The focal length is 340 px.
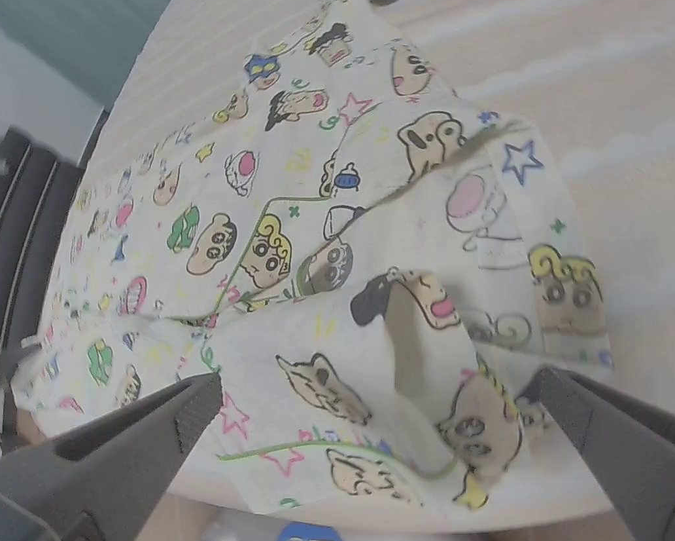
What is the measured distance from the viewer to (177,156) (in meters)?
0.346

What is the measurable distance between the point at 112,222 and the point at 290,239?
302mm

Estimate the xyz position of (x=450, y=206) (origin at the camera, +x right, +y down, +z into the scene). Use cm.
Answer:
(6.3, -3.5, 18.1)

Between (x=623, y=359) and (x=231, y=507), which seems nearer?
(x=623, y=359)

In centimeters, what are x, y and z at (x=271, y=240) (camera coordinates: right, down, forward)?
(-4.4, -2.0, 22.7)

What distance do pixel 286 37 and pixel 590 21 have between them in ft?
1.026

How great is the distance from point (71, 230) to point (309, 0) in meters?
0.506

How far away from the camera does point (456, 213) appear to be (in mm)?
178

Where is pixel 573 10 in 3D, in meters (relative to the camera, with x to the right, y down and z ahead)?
(0.177, -0.190, 0.169)

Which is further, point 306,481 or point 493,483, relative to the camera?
point 306,481

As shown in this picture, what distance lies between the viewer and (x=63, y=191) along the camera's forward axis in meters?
1.617

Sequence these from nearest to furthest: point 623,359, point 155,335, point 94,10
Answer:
point 623,359, point 155,335, point 94,10

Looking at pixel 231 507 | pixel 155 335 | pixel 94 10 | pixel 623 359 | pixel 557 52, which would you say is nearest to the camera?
pixel 623 359

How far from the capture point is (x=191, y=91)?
15.98 inches

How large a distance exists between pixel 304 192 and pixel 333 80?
0.094 m

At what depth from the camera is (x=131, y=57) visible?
1.563 meters

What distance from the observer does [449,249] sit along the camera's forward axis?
0.175 meters

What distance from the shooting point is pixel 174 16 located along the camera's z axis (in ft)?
2.155

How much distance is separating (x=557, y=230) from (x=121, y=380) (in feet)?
1.112

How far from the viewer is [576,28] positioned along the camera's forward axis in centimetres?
16.5

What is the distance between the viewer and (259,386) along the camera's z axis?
16.9 centimetres

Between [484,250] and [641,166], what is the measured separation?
0.101m

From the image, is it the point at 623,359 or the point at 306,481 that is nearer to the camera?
the point at 623,359
